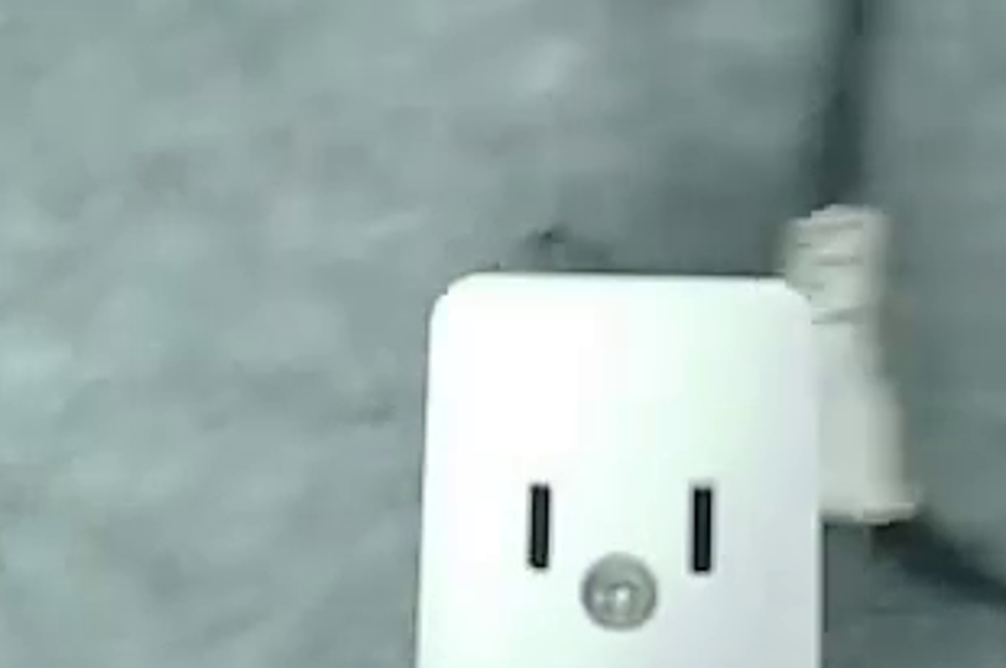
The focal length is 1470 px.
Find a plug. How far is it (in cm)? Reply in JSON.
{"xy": [624, 439], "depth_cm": 11.0}
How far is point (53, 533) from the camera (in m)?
0.17
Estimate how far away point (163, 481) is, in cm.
17.4
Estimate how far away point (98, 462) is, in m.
0.17
